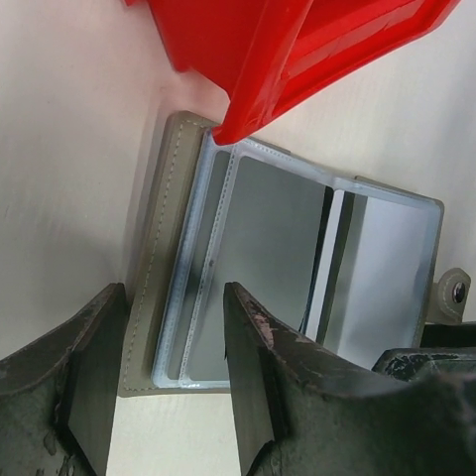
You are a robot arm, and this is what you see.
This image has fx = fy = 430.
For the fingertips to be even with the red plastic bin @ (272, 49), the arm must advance two centimetres.
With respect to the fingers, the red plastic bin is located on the right.
